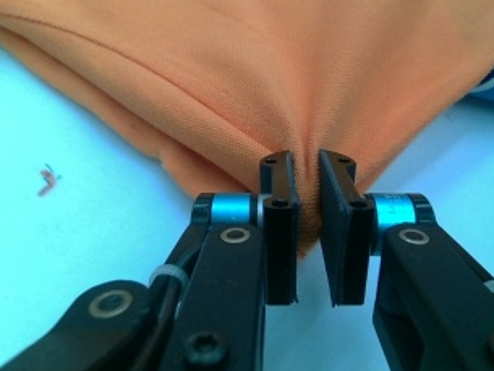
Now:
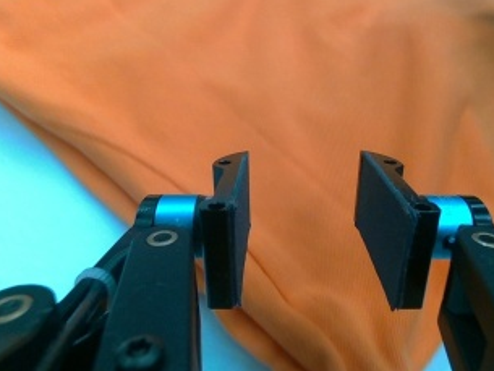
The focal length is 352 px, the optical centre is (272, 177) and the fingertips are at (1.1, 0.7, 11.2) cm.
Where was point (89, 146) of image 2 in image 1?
[36, 32]
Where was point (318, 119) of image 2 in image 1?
out of view
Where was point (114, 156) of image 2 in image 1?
[63, 39]
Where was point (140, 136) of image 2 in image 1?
[87, 17]
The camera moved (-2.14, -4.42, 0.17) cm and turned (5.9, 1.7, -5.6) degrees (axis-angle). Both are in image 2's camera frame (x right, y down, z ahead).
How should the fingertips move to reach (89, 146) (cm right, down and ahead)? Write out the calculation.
Match in image 1: (36, 32)
Lens distortion: small
Without the rotation = (36, 32) rotated by (-5.9, -1.7, 5.6) degrees = (44, 48)
Parallax in y = 48 - 146 = -98 px
Pixels from centre = 48 - 177 = -129 px
Depth = (focal length * move down - pixels from centre * move ahead) / parallax = (352 * (-4.42) - (-129) * 0.17) / (-98) = (-1555.84 - (-21.93)) / (-98) = -1533.91 / (-98) = 15.7 cm
Right of the camera = (x - centre x) * depth / focal length = (89 - 272) * 15.7 / 352 = -8.2 cm
Down from the camera = (y - centre y) * depth / focal length = (146 - 177) * 15.7 / 352 = -1.4 cm
From the fingertips = (right, down, depth) - fingertips = (-8.2, -1.4, 15.7) - (1.1, 0.7, 11.2) = (-9.3, -2.1, 4.5) cm
Between the fingers? no
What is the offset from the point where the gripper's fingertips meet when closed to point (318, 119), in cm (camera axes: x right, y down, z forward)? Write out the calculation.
Match in image 1: out of view, so can't triangulate
Depth: about 19.2 cm
Right of the camera = (x - centre x) * depth / focal length = (318 - 272) * 19.2 / 352 = 2.5 cm
Down from the camera = (y - centre y) * depth / focal length = (119 - 177) * 19.2 / 352 = -3.2 cm
From the fingertips = (right, down, depth) - fingertips = (2.5, -3.2, 19.2) - (1.1, 0.7, 11.2) = (1.4, -3.9, 8.0) cm
Between the fingers? no
